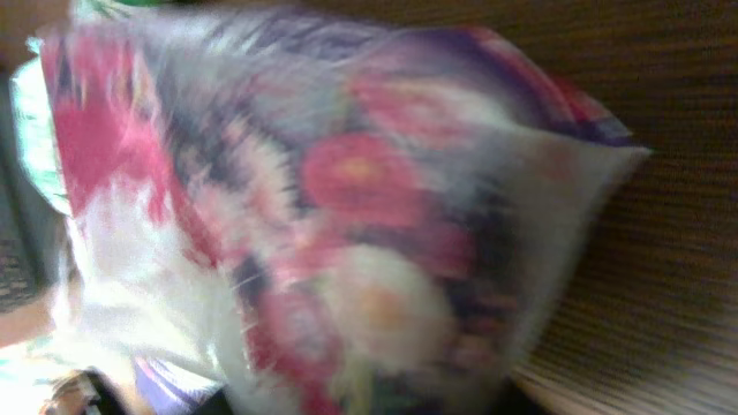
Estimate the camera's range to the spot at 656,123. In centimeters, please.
About 6.7 centimeters
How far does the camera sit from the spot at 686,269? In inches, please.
About 2.7 inches
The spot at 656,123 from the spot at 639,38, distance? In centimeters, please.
About 1.5 centimeters
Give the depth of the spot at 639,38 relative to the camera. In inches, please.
About 2.6 inches
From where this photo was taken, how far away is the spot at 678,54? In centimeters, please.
About 6.3 centimeters
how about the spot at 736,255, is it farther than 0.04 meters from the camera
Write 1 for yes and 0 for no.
1
